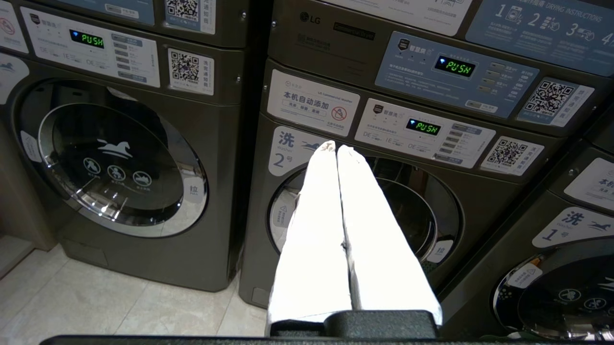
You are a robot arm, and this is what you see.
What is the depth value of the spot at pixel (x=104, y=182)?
Approx. 95.8 centimetres
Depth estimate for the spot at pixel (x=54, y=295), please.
Approx. 116.9 centimetres
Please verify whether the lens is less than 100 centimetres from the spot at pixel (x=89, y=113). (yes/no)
Yes
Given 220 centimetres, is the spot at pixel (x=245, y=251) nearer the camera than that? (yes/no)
Yes
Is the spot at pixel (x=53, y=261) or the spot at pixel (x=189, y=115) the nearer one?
The spot at pixel (x=189, y=115)
